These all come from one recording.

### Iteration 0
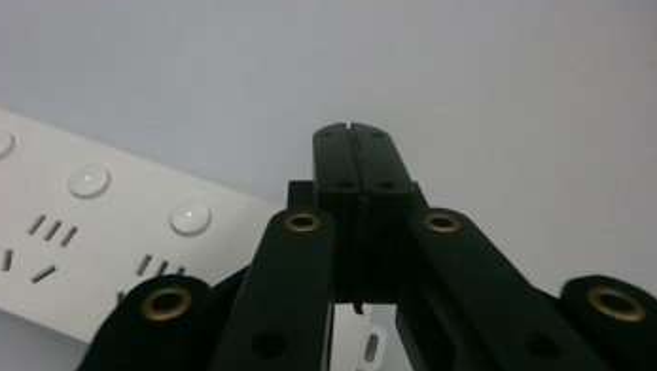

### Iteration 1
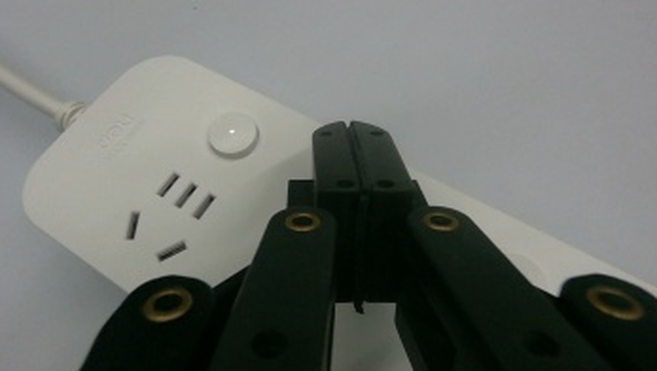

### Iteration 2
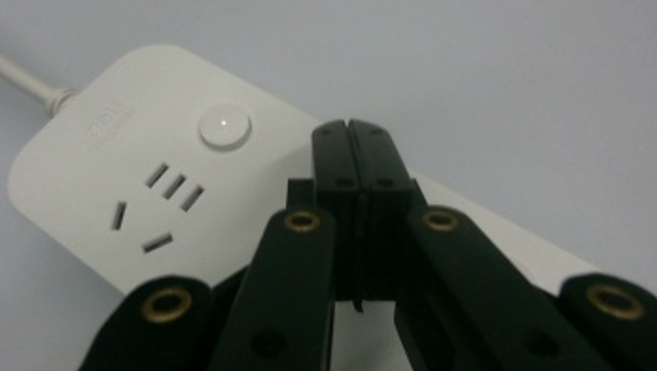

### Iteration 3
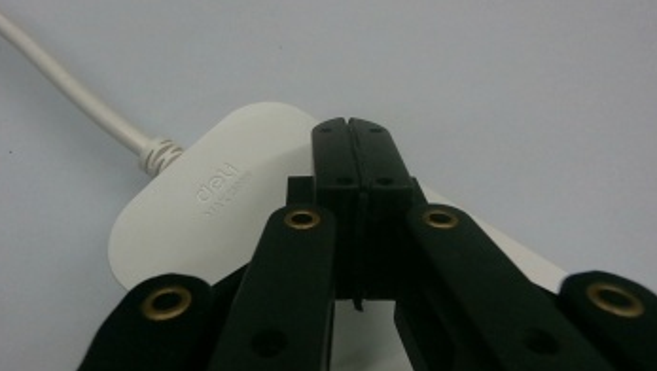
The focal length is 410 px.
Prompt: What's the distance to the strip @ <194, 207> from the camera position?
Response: 10.3 centimeters

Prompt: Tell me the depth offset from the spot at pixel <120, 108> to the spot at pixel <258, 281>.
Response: -9.9 centimeters

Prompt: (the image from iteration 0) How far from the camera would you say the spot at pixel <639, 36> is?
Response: 30.6 centimeters

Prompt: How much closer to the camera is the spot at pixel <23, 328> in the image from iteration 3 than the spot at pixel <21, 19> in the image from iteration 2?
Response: 6.3 centimeters

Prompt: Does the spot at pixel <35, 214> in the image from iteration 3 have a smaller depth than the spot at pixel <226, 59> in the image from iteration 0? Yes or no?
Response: yes

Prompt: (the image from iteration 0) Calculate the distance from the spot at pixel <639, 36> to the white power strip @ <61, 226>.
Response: 38.5 centimeters

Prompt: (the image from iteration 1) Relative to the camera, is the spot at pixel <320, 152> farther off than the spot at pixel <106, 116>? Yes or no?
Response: no

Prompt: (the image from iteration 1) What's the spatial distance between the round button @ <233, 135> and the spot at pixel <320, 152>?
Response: 3.4 centimeters

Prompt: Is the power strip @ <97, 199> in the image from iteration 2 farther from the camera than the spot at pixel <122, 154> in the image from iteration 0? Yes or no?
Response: no

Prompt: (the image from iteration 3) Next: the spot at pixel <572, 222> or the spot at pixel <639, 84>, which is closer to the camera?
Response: the spot at pixel <572, 222>

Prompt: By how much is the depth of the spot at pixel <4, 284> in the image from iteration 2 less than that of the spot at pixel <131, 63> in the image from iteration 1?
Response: 4.4 centimeters

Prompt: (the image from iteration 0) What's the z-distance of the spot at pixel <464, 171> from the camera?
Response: 22.1 centimeters

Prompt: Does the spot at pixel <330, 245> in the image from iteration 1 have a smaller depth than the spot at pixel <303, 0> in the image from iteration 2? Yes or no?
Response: yes

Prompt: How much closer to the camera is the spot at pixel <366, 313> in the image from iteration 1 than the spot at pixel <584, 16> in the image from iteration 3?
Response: 11.6 centimeters

